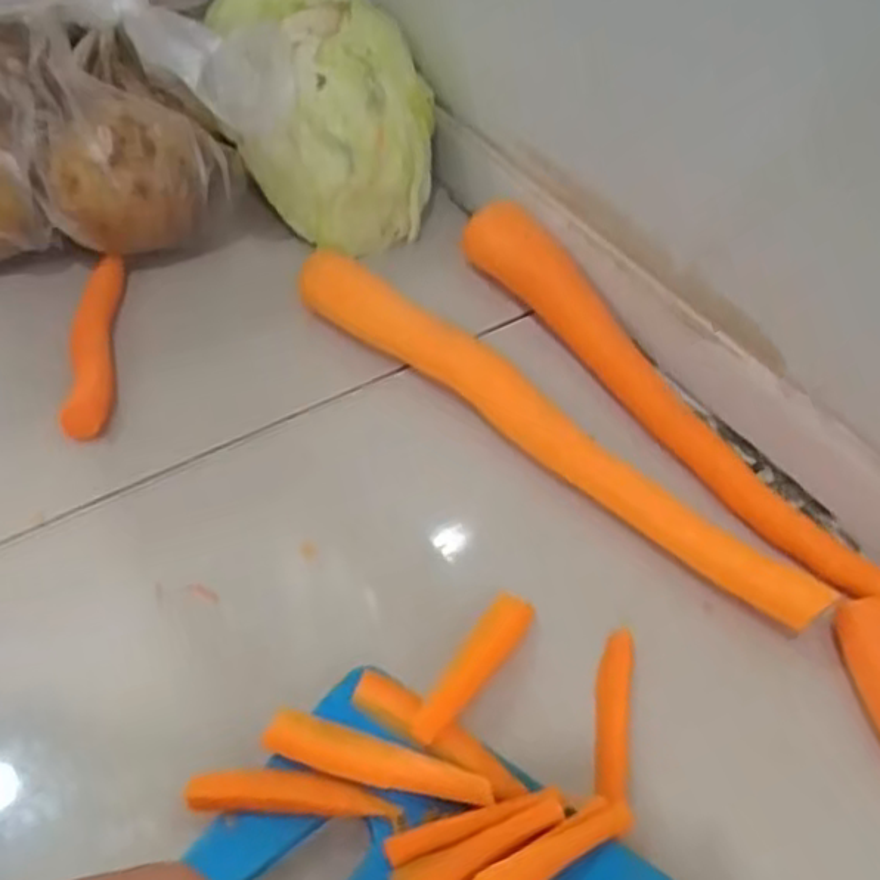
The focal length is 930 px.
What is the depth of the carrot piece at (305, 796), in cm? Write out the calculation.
Endpoints: (184, 799), (399, 811)
Actual size ≈ 4.8 cm
Size in pixels = √((399 - 184)² + (811 - 799)²) = 215 px
Distance = focal length · actual size / size in pixels = 930 · 4.8 / 215 = 20.8 cm
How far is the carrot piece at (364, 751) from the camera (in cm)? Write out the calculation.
Endpoints: (266, 727), (492, 803)
Actual size ≈ 5.4 cm
Size in pixels = √((492 - 266)² + (803 - 727)²) = 238 px
Distance = focal length · actual size / size in pixels = 930 · 5.4 / 238 = 21.1 cm
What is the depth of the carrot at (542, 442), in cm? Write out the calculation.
Endpoints: (304, 260), (824, 614)
Actual size ≈ 19.3 cm
Size in pixels = √((824 - 304)² + (614 - 260)²) = 629 px
Distance = focal length · actual size / size in pixels = 930 · 19.3 / 629 = 28.5 cm
